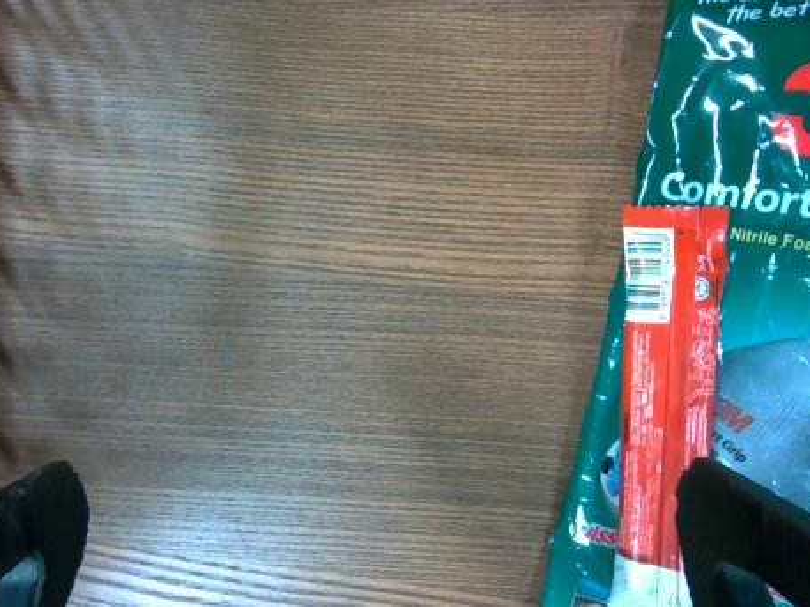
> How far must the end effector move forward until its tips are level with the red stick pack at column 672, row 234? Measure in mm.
109 mm
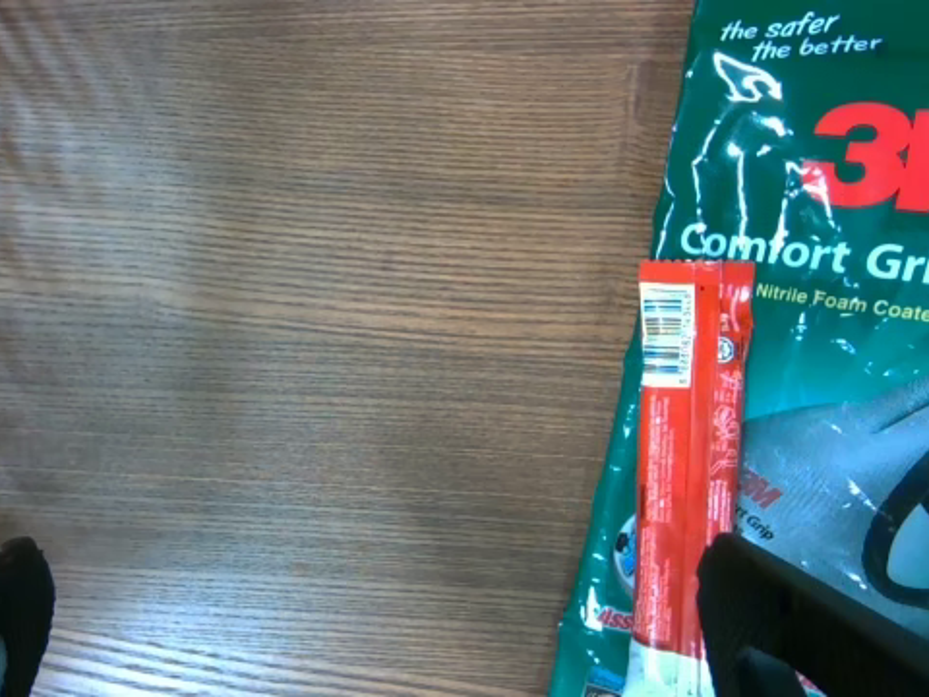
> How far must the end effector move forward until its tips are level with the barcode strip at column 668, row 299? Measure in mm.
110 mm
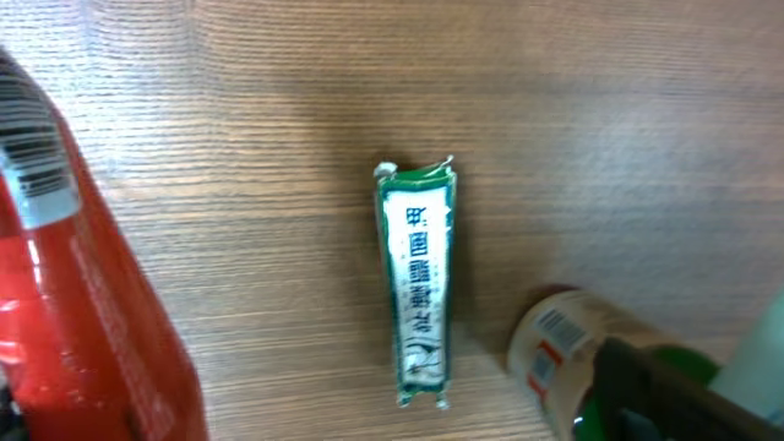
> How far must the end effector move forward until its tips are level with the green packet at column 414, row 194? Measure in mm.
56 mm
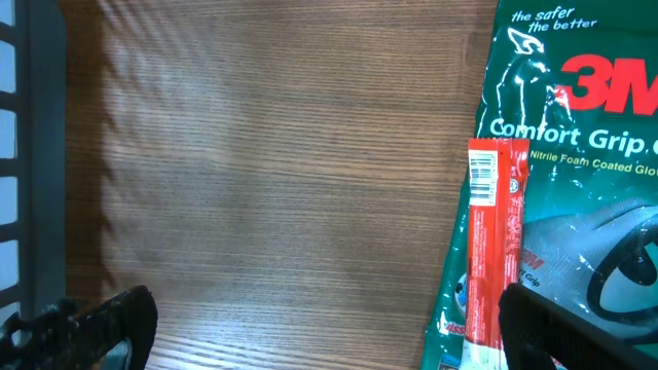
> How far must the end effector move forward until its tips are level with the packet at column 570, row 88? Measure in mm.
115 mm
